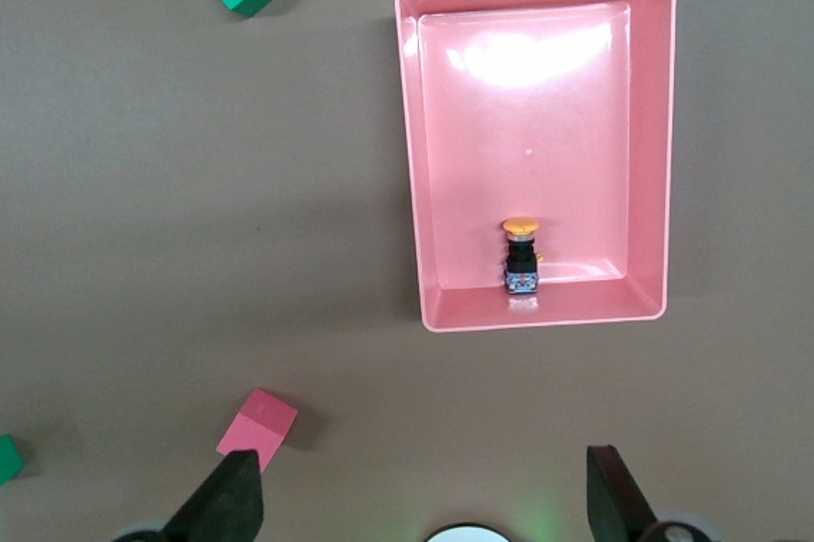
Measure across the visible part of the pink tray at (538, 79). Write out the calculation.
True size: about 24.6 cm
Edges: (409, 159), (670, 141)
Size in the image = sqrt((670 - 409)^2 + (159 - 141)^2) = 262 px
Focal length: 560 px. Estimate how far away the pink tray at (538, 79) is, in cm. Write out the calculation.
Depth = focal length * true size / size in the image = 560 * 24.6 / 262 = 52.6 cm
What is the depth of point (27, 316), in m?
0.662
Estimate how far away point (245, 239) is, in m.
0.633
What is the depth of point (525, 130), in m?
0.595
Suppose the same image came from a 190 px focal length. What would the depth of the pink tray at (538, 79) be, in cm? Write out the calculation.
Depth = focal length * true size / size in the image = 190 * 24.6 / 262 = 17.8 cm
